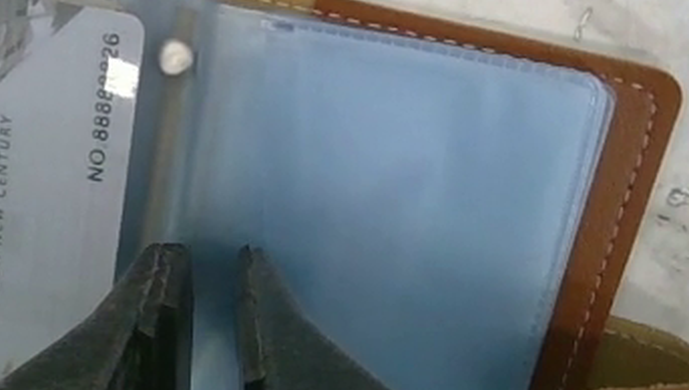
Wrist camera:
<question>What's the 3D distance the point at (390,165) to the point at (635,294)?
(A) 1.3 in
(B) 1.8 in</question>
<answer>B</answer>
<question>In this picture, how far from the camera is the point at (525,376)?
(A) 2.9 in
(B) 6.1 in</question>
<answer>B</answer>
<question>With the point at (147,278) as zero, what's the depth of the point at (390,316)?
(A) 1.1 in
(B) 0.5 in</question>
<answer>A</answer>
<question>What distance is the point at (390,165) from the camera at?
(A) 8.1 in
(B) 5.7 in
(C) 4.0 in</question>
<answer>B</answer>
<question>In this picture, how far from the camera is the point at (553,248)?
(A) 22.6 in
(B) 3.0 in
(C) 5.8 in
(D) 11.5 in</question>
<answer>C</answer>
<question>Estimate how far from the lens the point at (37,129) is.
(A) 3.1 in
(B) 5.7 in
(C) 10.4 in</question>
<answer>B</answer>
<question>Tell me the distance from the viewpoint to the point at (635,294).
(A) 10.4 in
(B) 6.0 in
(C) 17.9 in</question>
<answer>B</answer>
